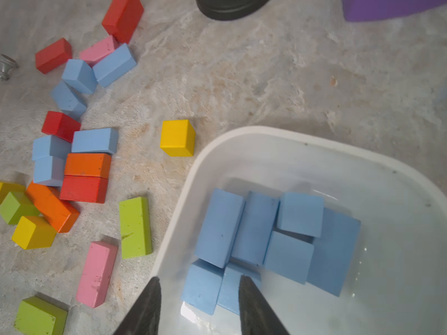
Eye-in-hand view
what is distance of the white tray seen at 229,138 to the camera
15.0 cm.
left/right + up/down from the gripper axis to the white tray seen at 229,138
Right 2.2 cm and up 4.7 cm.
